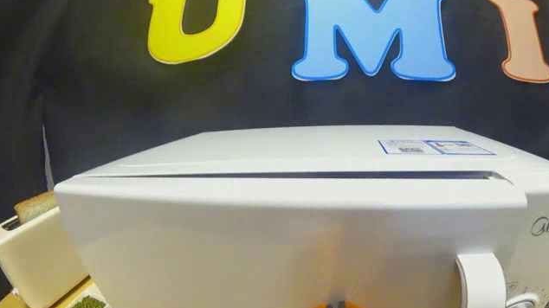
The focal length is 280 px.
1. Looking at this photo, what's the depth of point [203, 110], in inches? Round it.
Estimated at 25 inches.
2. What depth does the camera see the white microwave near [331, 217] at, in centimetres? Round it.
Depth: 11 centimetres.
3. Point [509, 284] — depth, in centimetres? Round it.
Point [509, 284] sits about 10 centimetres away.
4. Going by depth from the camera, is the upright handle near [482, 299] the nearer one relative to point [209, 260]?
yes
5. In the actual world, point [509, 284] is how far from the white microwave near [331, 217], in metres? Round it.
The distance is about 0.12 metres.
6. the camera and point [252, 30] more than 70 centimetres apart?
no
